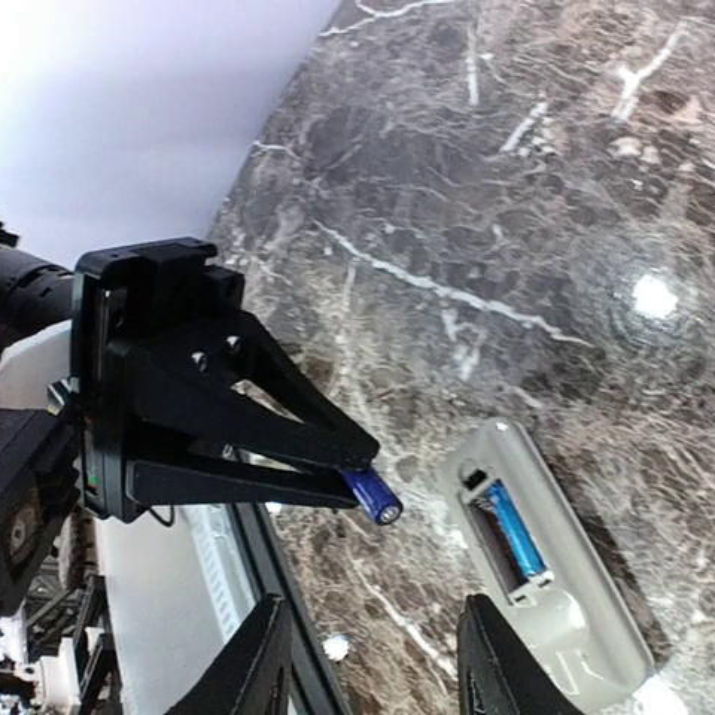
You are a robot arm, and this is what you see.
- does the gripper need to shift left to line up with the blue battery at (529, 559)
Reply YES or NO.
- NO
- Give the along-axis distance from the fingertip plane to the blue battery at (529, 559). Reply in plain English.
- Looking down the gripper's axis, the fingertips are behind the blue battery at (529, 559) by 71 millimetres.
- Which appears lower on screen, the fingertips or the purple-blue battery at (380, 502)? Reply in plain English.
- In the camera image, the fingertips appear lower than the purple-blue battery at (380, 502).
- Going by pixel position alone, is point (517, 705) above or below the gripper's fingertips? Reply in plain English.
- In the image, point (517, 705) is below the gripper's fingertips.
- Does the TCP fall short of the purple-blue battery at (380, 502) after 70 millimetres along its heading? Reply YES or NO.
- NO
